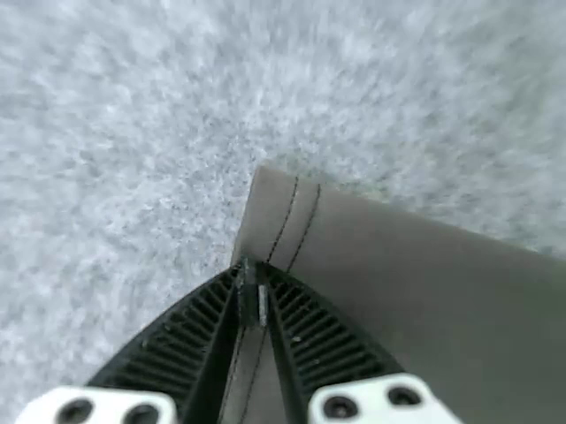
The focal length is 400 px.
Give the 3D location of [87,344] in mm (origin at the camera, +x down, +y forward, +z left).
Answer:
(43, 125, 57)

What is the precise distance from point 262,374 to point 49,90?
104 millimetres

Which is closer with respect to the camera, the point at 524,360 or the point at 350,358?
the point at 350,358

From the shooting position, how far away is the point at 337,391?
0.240 feet

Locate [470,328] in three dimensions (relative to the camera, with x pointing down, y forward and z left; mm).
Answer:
(39, 130, -64)

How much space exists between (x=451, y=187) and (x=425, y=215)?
11mm

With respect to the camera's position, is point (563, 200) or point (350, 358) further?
point (563, 200)

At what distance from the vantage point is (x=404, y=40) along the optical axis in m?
0.11

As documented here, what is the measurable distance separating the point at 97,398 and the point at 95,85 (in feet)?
0.26

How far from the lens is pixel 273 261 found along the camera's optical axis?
0.398 ft

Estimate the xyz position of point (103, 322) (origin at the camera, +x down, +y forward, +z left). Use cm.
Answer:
(3.5, 12.4, 5.2)

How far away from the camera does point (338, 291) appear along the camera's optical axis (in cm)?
12.5

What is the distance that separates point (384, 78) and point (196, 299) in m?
0.08

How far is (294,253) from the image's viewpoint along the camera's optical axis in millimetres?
121

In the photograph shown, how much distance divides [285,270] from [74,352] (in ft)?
0.23

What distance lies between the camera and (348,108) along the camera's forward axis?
0.378ft

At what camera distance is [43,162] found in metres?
0.11

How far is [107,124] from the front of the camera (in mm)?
111

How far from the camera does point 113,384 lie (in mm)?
79
